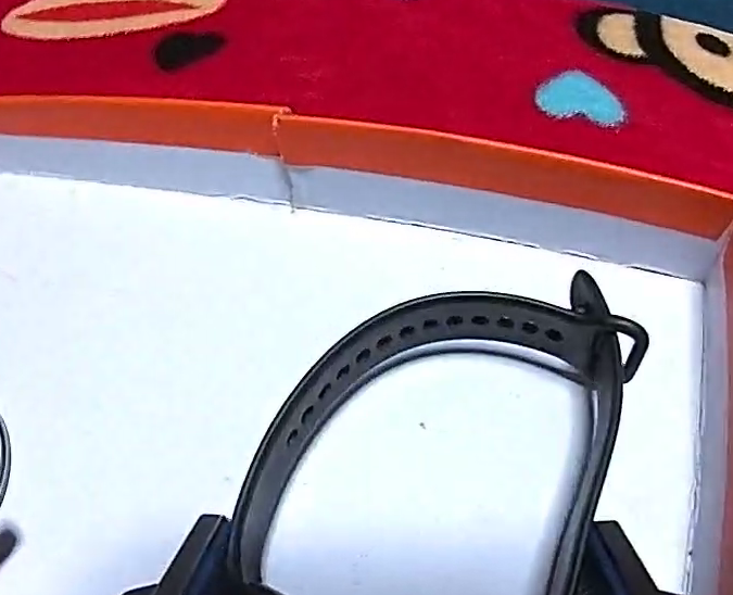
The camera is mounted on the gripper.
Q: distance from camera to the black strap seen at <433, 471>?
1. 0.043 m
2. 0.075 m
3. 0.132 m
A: 3
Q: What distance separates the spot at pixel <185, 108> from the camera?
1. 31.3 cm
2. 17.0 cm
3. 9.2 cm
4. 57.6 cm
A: 2
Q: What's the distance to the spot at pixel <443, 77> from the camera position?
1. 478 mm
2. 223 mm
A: 2
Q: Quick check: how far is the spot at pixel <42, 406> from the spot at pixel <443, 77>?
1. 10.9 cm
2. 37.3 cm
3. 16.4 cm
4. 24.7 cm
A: 3
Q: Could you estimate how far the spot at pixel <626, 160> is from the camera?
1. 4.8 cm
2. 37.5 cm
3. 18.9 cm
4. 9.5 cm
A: 3
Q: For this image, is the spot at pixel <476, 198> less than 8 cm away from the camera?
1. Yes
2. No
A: 2
